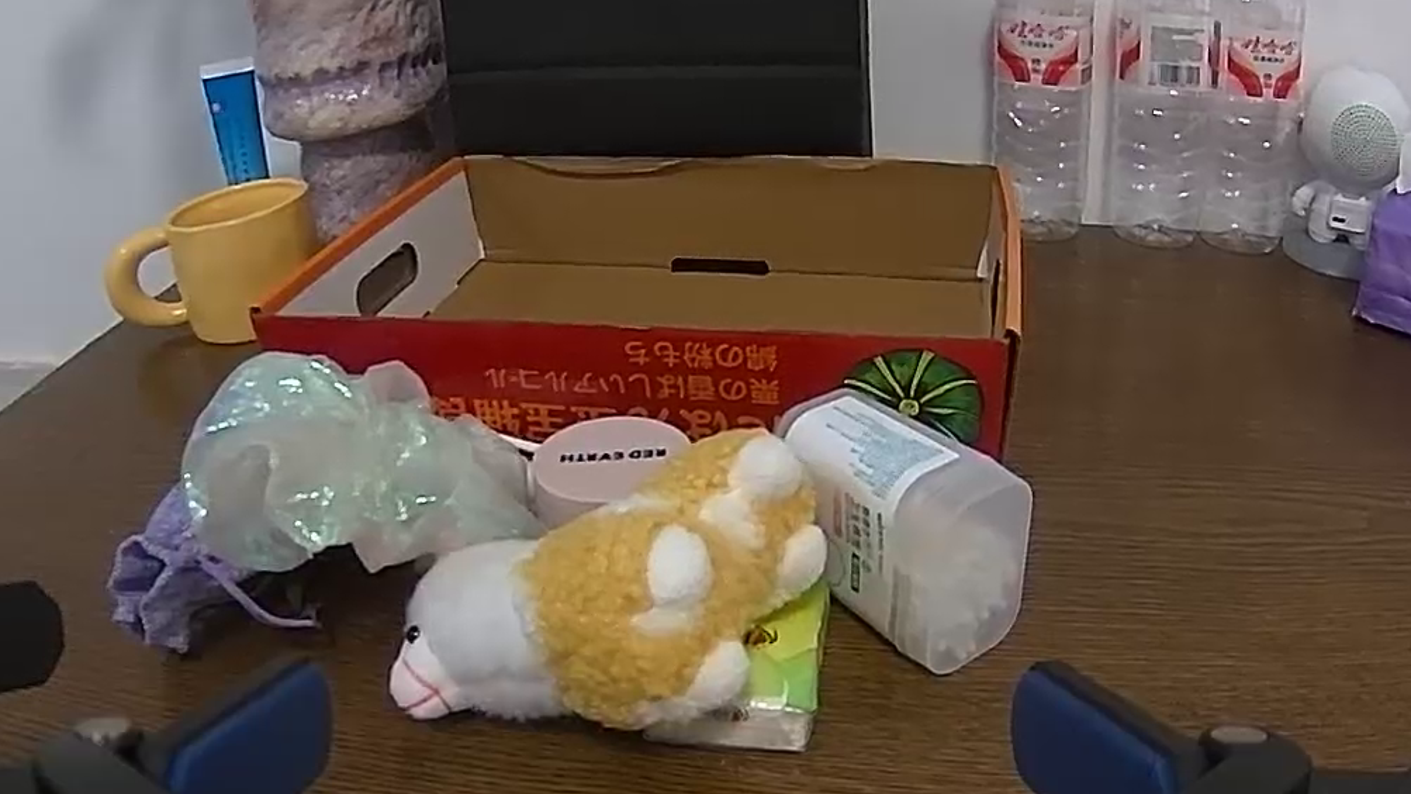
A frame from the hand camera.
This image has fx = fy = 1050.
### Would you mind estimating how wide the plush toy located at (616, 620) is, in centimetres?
5.9

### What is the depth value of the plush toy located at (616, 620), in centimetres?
26.2

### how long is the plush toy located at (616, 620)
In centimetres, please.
13.6

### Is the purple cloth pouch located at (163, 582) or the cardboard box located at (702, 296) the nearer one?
purple cloth pouch

